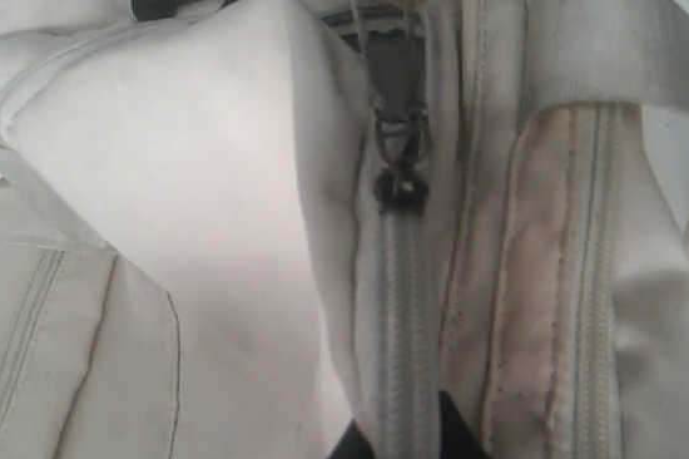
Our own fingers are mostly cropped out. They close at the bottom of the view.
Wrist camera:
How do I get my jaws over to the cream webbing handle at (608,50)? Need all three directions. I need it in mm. It needs 49 mm to the right, 69 mm up and 59 mm forward.
